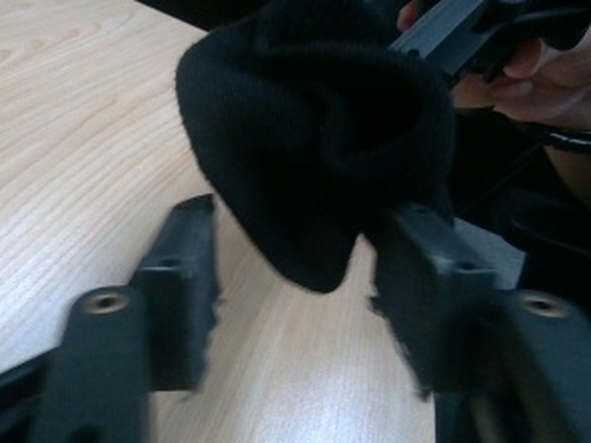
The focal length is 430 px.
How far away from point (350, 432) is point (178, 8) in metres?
0.567

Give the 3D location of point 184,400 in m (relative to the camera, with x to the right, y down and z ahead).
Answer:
(-0.044, 0.071, 0.168)

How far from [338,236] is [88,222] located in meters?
0.158

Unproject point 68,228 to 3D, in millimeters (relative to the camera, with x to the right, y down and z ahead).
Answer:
(-115, 4, 210)

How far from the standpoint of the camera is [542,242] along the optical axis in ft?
1.144

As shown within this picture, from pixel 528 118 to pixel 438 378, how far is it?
0.192 metres

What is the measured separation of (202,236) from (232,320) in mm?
127

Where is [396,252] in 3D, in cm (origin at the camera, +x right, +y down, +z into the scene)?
(2.0, 0.6, 9.0)

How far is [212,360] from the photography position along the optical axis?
7.34 inches

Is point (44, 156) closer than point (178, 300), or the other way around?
point (178, 300)

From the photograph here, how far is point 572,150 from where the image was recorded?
0.885 feet

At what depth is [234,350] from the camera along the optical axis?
0.637 ft

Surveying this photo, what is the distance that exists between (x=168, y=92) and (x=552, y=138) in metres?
0.278

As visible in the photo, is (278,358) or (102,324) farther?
(278,358)

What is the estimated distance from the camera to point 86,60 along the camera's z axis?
34.8 cm

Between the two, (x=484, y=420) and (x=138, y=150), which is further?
(x=138, y=150)

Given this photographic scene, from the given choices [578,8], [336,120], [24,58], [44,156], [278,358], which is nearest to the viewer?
[336,120]

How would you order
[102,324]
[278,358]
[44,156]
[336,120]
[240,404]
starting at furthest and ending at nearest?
[44,156] > [278,358] > [240,404] > [336,120] > [102,324]

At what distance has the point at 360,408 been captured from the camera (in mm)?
197

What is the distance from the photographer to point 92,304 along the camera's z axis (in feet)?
0.232

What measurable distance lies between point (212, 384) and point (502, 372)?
13.3cm

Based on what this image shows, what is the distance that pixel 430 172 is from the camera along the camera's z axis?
0.096 meters

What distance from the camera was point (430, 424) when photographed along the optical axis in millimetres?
205
